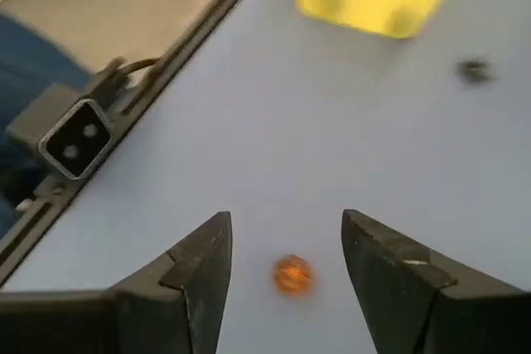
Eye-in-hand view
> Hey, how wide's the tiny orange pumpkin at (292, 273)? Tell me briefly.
It measures about 1.0 inches.
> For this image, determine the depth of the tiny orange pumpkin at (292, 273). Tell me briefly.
I'd estimate 7.9 inches.
